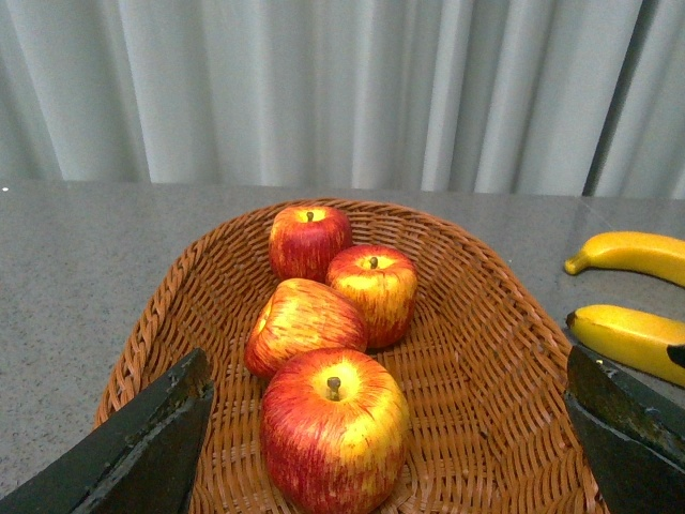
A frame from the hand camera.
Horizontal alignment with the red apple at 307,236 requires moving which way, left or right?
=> Left
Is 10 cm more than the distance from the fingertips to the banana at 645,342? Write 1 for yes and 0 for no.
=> 0
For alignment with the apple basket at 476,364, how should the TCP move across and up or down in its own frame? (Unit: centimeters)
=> Right: 8.1 cm, down: 13.1 cm
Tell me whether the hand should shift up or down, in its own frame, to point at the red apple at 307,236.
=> Down
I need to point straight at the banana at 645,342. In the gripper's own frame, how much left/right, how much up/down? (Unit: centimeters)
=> Right: 20.8 cm, down: 13.1 cm
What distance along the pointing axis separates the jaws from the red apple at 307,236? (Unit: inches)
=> About 8.4 in
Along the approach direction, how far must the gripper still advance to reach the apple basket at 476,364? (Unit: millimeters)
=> About 135 mm
